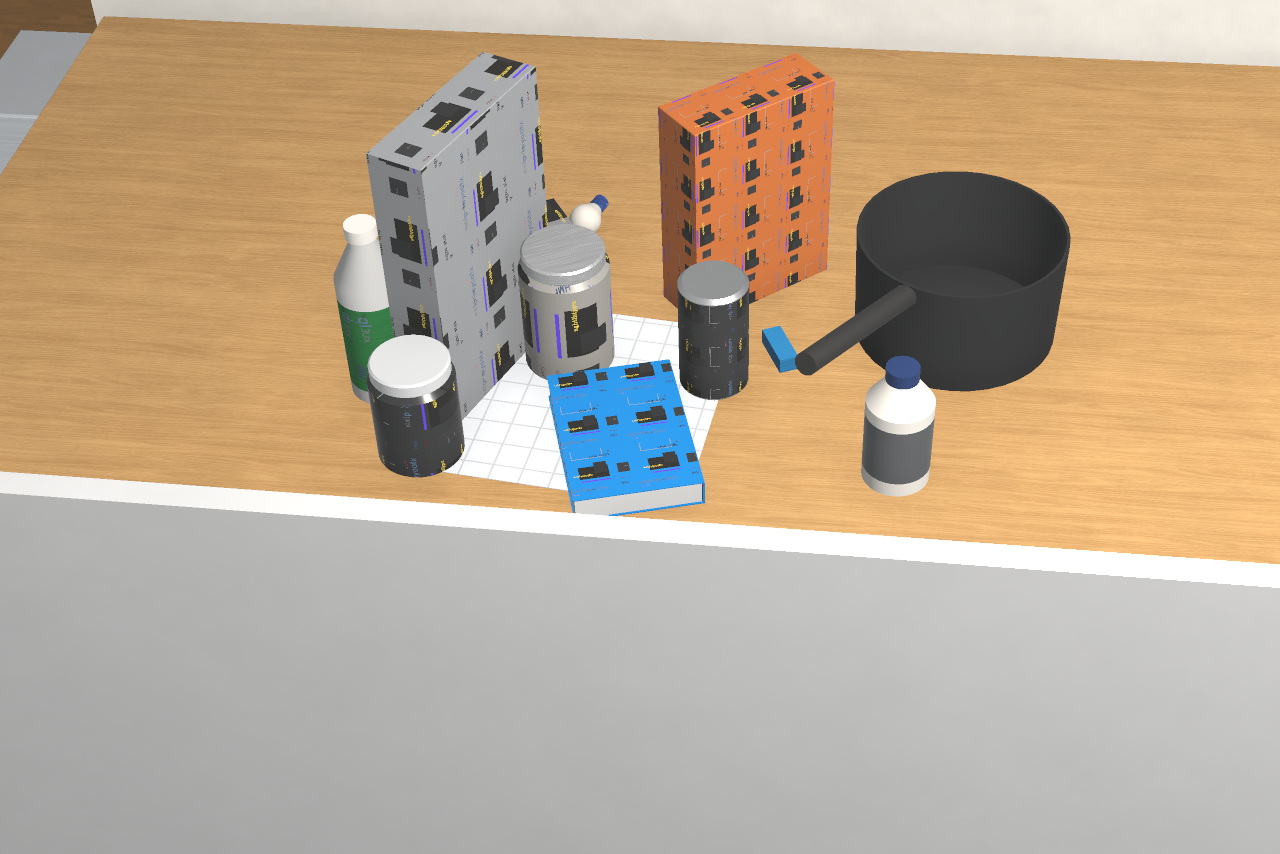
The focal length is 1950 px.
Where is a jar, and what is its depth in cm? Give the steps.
Position in the image: (415, 406)
Edges: (405, 335), (424, 476)
Span in pixels = √((424 - 405)² + (476 - 335)²) = 142 px
Real span ≈ 12.9 cm
Depth = focal length × real span / span in pixels = 1950 × 12.9 / 142 = 177.1 cm
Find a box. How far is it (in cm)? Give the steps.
Position in the image: (463, 217)
Edges: (448, 82), (474, 406)
Span in pixels = √((474 - 448)² + (406 - 82)²) = 325 px
Real span ≈ 31.0 cm
Depth = focal length × real span / span in pixels = 1950 × 31.0 / 325 = 186.0 cm
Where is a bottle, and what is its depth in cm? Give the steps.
Position in the image: (898, 430)
Edges: (864, 423), (933, 428)
Span in pixels = √((933 - 864)² + (428 - 423)²) = 69 px
Real span ≈ 6.0 cm
Depth = focal length × real span / span in pixels = 1950 × 6.0 / 69 = 169.6 cm
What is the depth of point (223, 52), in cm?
234.7
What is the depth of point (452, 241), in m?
1.72
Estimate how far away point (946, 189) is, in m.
1.93
